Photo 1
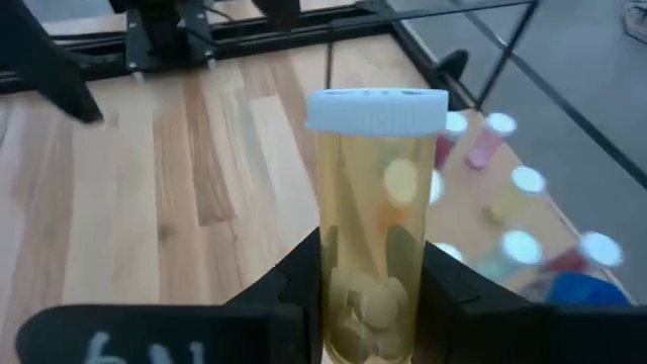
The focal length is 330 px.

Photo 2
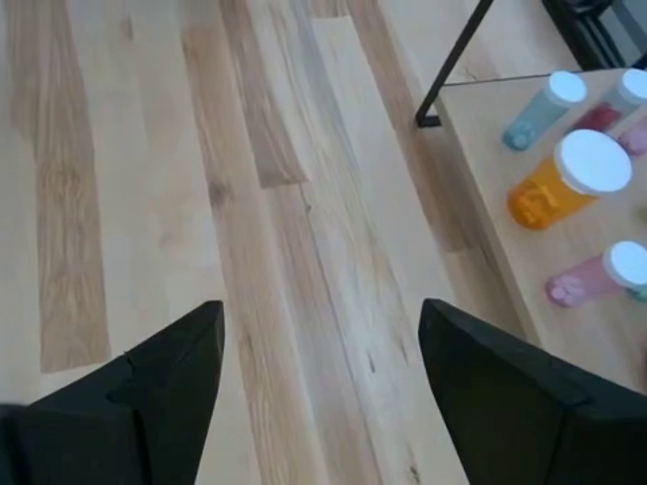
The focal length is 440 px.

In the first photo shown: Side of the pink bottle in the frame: right.
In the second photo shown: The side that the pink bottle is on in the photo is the right.
